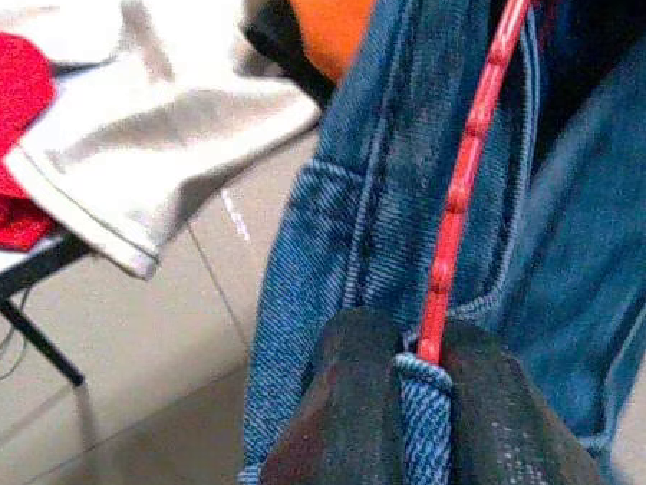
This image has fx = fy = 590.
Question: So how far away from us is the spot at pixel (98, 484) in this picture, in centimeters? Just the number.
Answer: 94.6

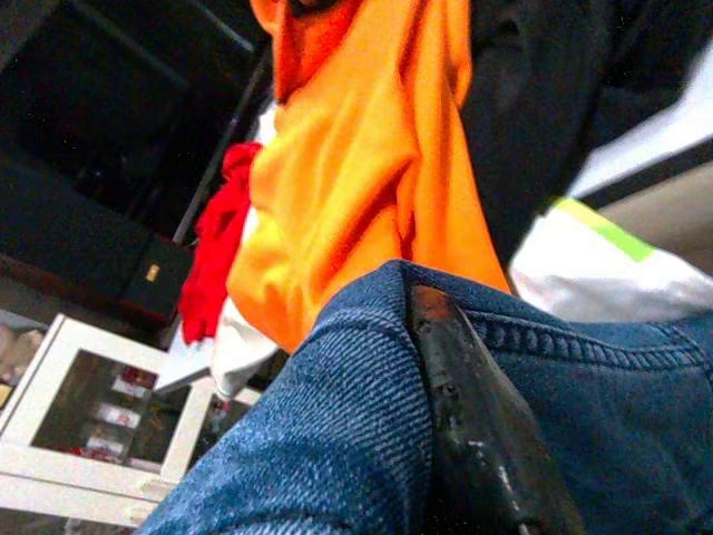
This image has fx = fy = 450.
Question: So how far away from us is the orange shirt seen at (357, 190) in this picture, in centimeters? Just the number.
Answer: 23.6

